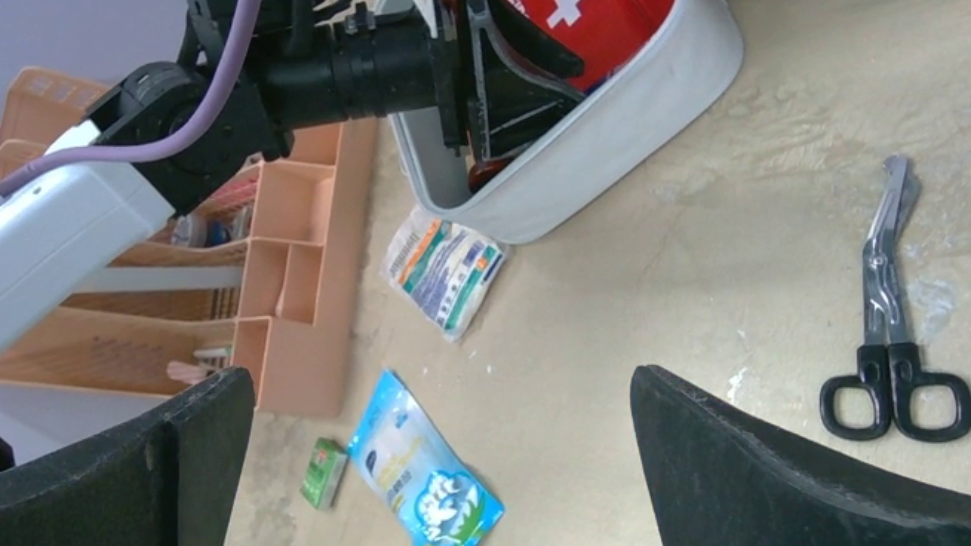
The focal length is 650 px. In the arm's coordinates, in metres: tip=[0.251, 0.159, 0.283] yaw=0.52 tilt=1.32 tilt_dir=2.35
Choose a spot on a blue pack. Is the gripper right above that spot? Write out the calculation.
Blue pack: at (446, 509)
Spot straight below the gripper: (817, 456)
Gap right in the picture ≈ -0.255 m
Gap up in the picture ≈ -0.022 m
Picture right, in the arm's axes = (cos(yaw), sin(yaw)) = (cos(0.52), sin(0.52)) = (0.868, 0.497)
Picture up, in the arm's axes = (-sin(yaw), cos(yaw)) = (-0.497, 0.868)
Move = gap right × picture right + gap up × picture up = -0.255 × (0.868, 0.497) + (-0.022) × (-0.497, 0.868) = (-0.210, -0.146) m
Target = tip + move = (0.251, 0.159) + (-0.210, -0.146) = (0.041, 0.013) m
Distance to move = √((-0.210)² + (-0.146)²) = 0.256 m
Lined up (within 0.02 m)? 0.256 ≥ 0.02, so no
